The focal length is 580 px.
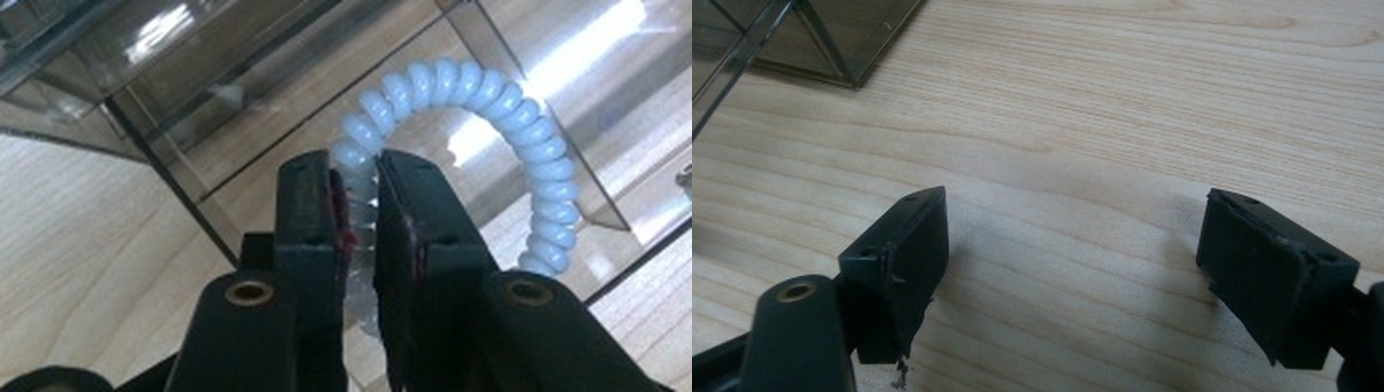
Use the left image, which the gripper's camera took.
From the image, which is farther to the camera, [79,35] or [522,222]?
[522,222]

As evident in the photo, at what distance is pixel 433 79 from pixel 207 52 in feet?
0.302

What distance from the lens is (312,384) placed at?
8.4 centimetres

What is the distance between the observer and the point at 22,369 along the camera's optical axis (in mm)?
171

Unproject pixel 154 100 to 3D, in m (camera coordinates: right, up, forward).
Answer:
(-0.059, 0.029, 0.173)

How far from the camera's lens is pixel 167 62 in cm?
17.3

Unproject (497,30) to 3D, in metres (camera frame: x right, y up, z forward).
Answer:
(0.046, 0.051, 0.183)

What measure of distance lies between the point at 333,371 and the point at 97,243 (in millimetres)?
116

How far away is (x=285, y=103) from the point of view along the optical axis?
17.7 cm

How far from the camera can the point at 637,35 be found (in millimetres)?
187

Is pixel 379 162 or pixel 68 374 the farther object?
pixel 379 162

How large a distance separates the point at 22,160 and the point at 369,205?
0.393ft

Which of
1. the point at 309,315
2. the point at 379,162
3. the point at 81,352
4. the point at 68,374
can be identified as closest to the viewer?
the point at 68,374

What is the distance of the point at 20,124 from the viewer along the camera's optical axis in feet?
0.261

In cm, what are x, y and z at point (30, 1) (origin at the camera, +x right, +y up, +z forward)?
(-4.0, 2.5, 7.0)

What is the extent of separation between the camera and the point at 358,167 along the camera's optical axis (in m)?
0.110

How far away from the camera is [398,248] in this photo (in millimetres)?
90

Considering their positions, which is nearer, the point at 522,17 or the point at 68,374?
the point at 68,374

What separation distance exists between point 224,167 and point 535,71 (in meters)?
0.101

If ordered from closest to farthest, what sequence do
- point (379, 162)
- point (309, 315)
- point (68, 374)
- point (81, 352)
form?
point (68, 374) → point (309, 315) → point (379, 162) → point (81, 352)

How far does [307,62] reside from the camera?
0.178m

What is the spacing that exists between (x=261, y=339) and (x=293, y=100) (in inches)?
4.77
